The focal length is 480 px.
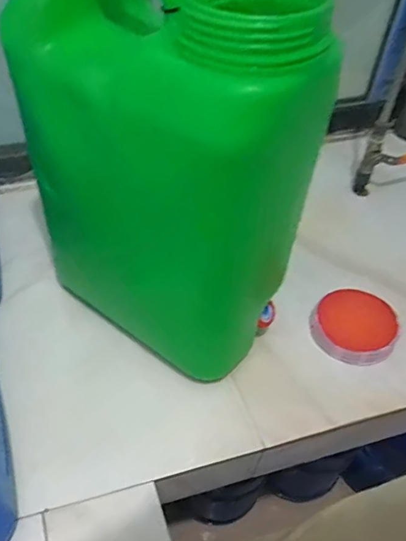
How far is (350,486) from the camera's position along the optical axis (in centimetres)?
137.6

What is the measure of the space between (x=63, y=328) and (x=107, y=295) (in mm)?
175

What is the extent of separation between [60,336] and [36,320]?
1.77 inches

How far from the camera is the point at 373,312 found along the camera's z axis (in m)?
0.725

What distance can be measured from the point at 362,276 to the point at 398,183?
31.2cm

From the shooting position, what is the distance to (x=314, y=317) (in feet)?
2.341

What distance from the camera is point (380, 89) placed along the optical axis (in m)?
1.015

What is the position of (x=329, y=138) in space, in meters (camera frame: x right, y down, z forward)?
(0.265, -0.271, 1.104)

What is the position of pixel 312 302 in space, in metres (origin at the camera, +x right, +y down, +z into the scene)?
(0.177, 0.056, 0.804)

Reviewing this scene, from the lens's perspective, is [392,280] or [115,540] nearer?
[115,540]

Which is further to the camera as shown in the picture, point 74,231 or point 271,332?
point 271,332

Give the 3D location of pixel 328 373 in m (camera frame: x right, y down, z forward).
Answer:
(0.173, 0.145, 0.669)

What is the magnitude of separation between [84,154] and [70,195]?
0.219 feet

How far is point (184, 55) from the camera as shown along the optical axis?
39.5cm

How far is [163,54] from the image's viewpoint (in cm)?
40.6

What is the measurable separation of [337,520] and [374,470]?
1241mm

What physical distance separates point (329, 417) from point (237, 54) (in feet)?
1.484

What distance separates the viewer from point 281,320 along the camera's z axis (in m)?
0.690

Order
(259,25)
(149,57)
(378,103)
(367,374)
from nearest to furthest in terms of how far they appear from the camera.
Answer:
(259,25), (149,57), (367,374), (378,103)

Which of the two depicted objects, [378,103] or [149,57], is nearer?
[149,57]

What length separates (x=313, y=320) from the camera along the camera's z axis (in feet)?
2.340

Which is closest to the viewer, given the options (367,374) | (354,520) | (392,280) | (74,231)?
(354,520)

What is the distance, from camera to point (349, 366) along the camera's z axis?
0.669m
